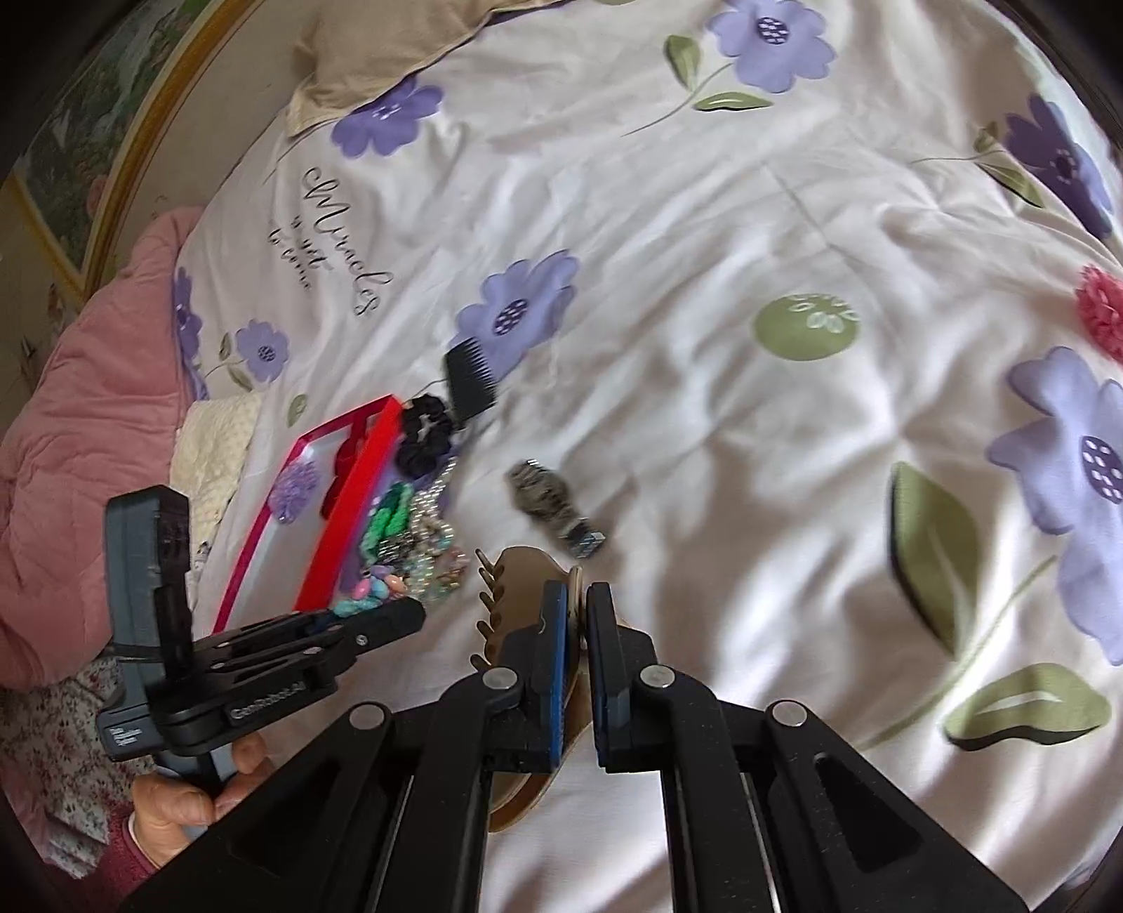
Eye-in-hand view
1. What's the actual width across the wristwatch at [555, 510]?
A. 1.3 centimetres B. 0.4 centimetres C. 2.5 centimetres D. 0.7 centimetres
C
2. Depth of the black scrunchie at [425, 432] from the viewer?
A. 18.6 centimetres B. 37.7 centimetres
B
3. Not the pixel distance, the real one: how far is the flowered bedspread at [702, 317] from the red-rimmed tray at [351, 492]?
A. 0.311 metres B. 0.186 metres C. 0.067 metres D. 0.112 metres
A
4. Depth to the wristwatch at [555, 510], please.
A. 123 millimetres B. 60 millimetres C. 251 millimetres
C
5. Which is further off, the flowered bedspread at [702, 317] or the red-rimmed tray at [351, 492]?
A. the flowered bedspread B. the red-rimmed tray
B
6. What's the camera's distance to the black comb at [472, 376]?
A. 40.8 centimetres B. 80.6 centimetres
A
